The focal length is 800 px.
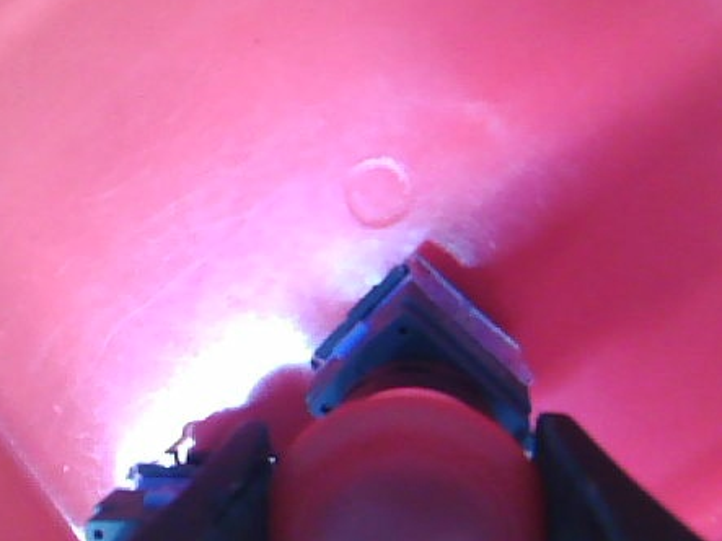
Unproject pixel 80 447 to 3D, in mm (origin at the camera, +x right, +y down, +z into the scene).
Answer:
(-69, 44, 203)

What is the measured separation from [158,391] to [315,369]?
4.0 centimetres

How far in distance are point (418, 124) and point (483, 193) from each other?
0.070ft

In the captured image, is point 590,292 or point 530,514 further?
point 590,292

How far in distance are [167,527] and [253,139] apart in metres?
0.117

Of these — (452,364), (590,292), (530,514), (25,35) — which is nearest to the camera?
(530,514)

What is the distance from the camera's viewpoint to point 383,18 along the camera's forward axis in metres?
0.179

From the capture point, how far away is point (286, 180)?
18.7 centimetres

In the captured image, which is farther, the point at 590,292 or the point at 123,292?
the point at 123,292

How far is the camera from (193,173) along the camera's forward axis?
0.191 metres

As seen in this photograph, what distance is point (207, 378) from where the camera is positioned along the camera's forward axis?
0.195m

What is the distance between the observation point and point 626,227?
0.568 feet

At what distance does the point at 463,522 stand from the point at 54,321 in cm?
13.5

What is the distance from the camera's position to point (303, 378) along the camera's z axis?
19.1cm

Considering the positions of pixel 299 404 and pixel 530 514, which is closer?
pixel 530 514

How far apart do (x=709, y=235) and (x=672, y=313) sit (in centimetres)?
1.9

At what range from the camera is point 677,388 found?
17.5 centimetres

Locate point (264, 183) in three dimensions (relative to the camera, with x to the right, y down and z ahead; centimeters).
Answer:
(-2.2, -2.0, 18.8)

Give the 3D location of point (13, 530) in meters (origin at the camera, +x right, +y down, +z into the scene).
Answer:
(-0.082, 0.062, 0.197)

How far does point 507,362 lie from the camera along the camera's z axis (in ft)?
0.529

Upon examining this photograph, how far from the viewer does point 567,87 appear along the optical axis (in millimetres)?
173

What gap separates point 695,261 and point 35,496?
0.166 metres

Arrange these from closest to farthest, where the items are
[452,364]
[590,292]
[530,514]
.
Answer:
[530,514]
[452,364]
[590,292]
